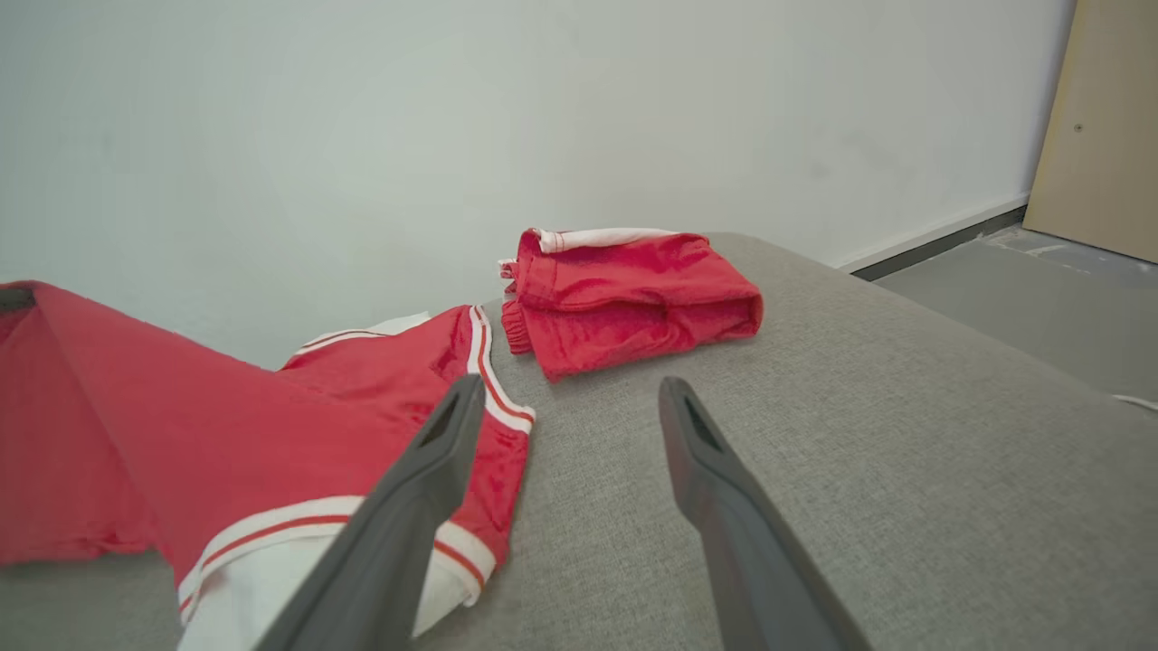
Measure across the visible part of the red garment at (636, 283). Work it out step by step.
Physical span ~ 14.8 cm
Edge pixels: (503, 314), (728, 262)
Span in pixels = sqrt((728 - 503)**2 + (314 - 262)**2) = 231 px
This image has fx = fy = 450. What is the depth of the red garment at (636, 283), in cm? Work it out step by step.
Distance from the camera = focal length * physical span / span in pixels = 450 * 14.8 / 231 = 28.8 cm
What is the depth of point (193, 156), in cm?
51.1
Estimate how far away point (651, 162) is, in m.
0.648
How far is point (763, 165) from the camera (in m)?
0.692
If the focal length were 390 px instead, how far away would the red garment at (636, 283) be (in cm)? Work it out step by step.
Distance from the camera = focal length * physical span / span in pixels = 390 * 14.8 / 231 = 25.0 cm
